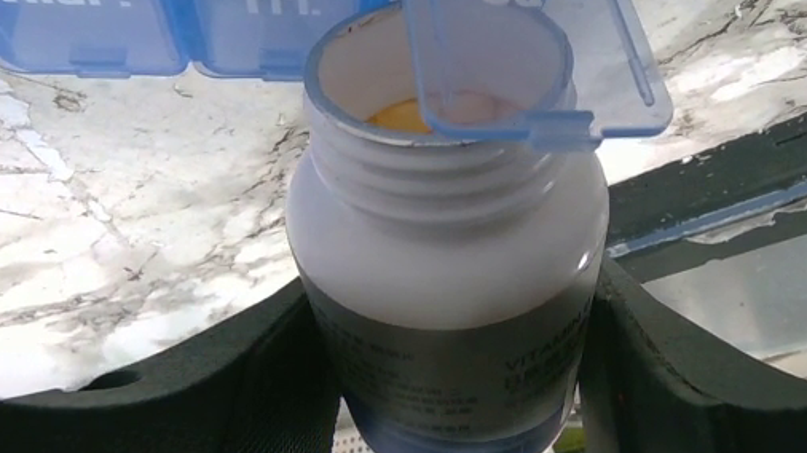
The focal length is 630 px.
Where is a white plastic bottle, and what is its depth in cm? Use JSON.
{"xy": [447, 254], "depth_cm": 8.2}
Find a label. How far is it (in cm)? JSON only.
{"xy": [472, 385], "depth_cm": 9.4}
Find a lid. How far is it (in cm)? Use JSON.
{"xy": [522, 18], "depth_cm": 7.3}
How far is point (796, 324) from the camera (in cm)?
54.0
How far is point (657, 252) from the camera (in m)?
0.295
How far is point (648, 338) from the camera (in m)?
0.088
